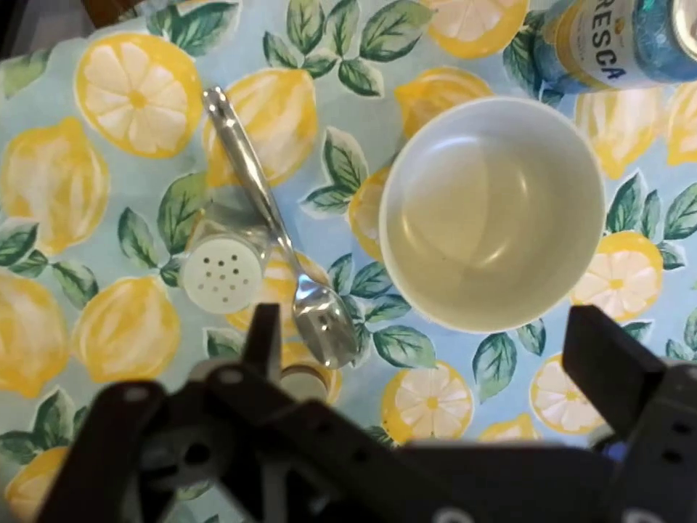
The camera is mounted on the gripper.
**How far is the spoon @ (253, 167) from the small pale round lid @ (304, 383), in inches? Return JSON.**
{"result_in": 6.2}

**camera to the spoon @ (253, 167) distance pls
I need it in inches. Return JSON.**
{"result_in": 13.7}

**In this picture, how far from the camera is the point at (285, 423), in inches? Return JSON.**
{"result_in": 3.6}

**Estimate the distance between the camera and the point at (169, 330). I need it in inches. Return JSON.**
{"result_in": 14.4}

**What's the z-distance of the small pale round lid @ (304, 383) from the camera, in inches? Return JSON.**
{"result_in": 15.2}

